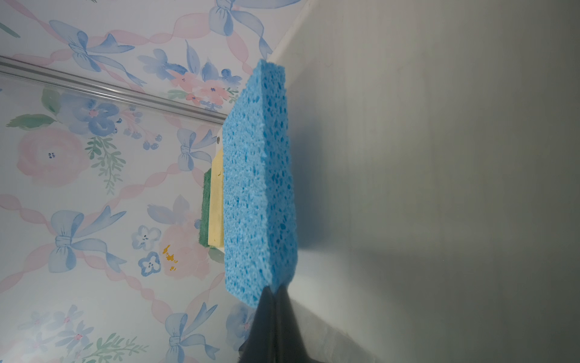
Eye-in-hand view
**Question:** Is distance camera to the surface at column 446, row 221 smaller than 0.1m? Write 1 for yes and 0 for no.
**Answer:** 1

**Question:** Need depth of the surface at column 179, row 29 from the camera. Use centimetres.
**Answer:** 43.5cm

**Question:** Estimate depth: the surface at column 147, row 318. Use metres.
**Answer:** 0.579m

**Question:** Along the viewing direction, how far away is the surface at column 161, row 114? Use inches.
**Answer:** 27.2in

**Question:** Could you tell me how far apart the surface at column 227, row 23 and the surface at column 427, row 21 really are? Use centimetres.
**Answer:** 45.3cm

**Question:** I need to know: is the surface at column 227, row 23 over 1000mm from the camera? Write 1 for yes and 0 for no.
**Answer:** 0

